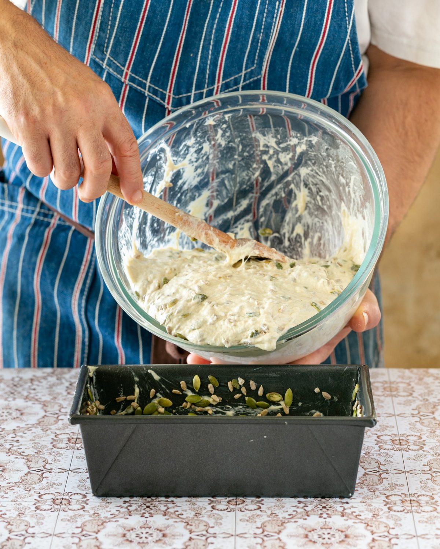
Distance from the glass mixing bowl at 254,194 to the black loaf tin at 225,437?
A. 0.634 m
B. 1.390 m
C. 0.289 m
C. 0.289 m
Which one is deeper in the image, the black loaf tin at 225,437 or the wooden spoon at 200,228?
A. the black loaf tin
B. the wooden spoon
B. the wooden spoon
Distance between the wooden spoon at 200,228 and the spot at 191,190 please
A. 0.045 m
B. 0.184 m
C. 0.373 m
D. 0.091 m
D. 0.091 m
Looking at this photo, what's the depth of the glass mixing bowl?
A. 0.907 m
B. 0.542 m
A. 0.907 m
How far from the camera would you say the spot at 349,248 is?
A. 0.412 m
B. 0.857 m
B. 0.857 m
